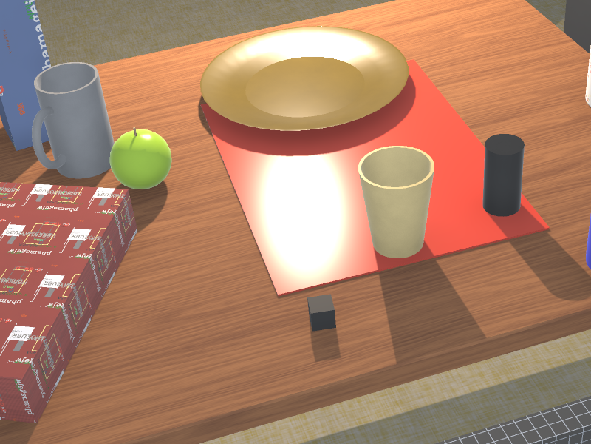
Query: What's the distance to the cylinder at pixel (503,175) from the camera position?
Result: 102.1 centimetres
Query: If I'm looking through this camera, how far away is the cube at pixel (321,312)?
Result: 93.1 centimetres
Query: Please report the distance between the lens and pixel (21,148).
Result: 123.7 centimetres
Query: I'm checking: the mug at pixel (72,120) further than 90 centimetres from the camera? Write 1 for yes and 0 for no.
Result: 1
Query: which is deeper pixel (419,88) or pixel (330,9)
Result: pixel (330,9)
